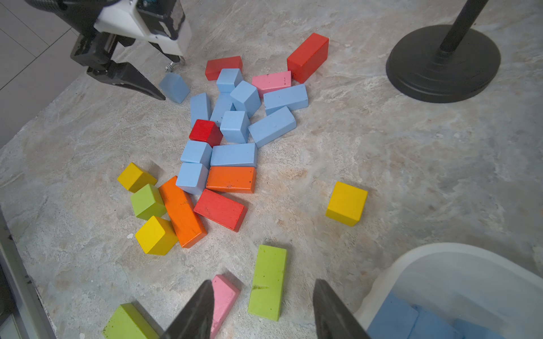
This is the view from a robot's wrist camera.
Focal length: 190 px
Query: What gripper opening do I need for the green brick at pixel (x=269, y=281) in cm? Leave out the unit.
Result: 3.0
Query: how far away is the pink brick at pixel (x=225, y=299) from the camera in this shot
Answer in cm. Leave out the unit.
Result: 19.3
Query: Q: distance between the green brick at pixel (x=269, y=281) and the white bin at pixel (x=440, y=249) in cm? Leave out the unit.
Result: 13.9
